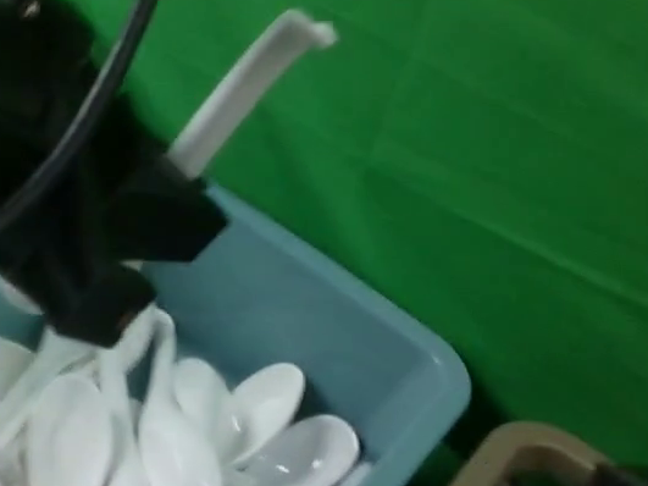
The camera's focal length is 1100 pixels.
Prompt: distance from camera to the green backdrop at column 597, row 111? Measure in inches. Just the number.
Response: 17.7

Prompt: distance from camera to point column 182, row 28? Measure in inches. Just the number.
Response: 21.1

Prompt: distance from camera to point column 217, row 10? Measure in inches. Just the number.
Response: 20.5

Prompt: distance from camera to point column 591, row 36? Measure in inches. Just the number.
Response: 17.2

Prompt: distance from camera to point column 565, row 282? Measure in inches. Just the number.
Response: 19.3

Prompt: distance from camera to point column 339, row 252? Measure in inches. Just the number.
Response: 21.6

